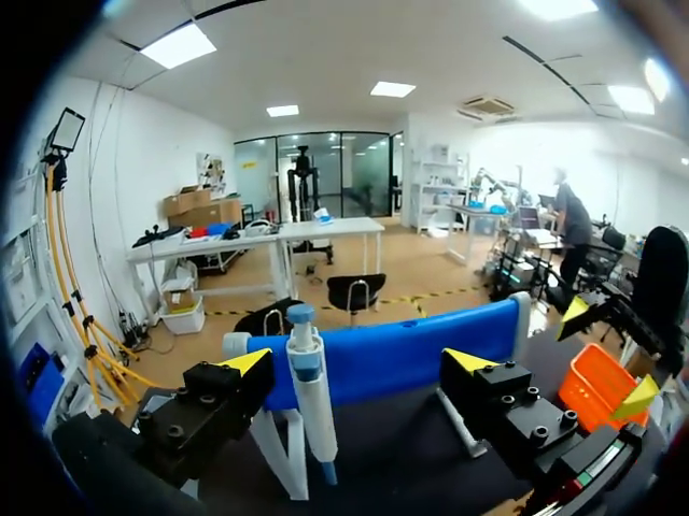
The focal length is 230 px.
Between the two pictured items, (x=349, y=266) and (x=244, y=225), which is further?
(x=244, y=225)

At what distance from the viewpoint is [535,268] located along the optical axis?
1.98m

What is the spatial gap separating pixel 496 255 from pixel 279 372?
126.89 inches

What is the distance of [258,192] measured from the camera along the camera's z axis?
5.23m

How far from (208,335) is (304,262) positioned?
173.9 centimetres

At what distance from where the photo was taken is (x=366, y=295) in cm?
124.5

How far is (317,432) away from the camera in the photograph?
143mm

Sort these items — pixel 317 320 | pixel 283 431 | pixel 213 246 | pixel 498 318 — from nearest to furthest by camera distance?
1. pixel 498 318
2. pixel 283 431
3. pixel 213 246
4. pixel 317 320

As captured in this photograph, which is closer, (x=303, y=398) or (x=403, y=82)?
(x=303, y=398)

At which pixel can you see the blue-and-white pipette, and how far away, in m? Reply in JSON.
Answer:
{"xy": [307, 388], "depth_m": 0.133}

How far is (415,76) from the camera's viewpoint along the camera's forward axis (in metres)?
2.18

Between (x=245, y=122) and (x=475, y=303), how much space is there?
5470mm

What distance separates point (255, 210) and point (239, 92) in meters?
3.37

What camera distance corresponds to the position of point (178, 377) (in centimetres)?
113.9

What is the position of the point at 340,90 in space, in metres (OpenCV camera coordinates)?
(-0.238, -2.887, 2.863)

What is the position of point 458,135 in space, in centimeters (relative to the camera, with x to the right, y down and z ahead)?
(223.0, -290.1, 399.7)

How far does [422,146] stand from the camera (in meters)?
4.04

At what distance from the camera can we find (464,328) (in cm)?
18.7
